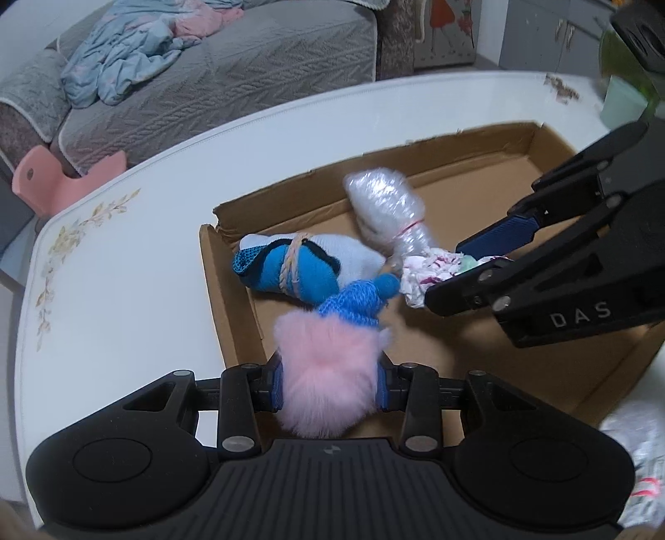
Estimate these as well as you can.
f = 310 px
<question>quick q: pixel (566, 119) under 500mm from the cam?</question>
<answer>Yes.</answer>
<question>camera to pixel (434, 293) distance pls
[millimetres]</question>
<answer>146mm, roughly.</answer>
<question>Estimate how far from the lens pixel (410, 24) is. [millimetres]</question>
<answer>That's 764mm.</answer>
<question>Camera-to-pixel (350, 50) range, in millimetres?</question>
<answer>About 788mm.</answer>
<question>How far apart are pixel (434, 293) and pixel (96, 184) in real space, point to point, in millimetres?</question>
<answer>My estimate is 973mm.</answer>
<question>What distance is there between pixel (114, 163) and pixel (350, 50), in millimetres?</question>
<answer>About 819mm apart.</answer>
